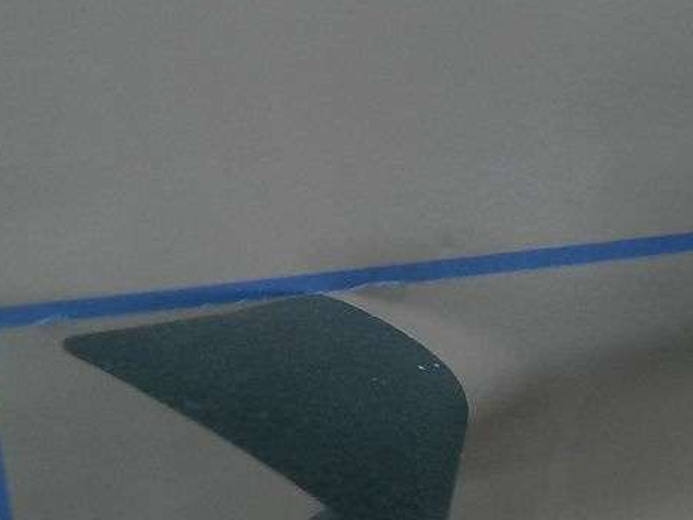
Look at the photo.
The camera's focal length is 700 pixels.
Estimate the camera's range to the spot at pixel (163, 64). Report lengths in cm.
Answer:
32.3 cm
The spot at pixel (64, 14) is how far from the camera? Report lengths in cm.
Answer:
31.5 cm
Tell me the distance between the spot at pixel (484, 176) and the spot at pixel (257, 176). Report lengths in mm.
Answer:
112 mm
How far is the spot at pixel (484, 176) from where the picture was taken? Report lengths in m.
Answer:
0.348 m
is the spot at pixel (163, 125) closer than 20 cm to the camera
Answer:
No
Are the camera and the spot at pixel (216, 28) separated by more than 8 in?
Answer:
Yes
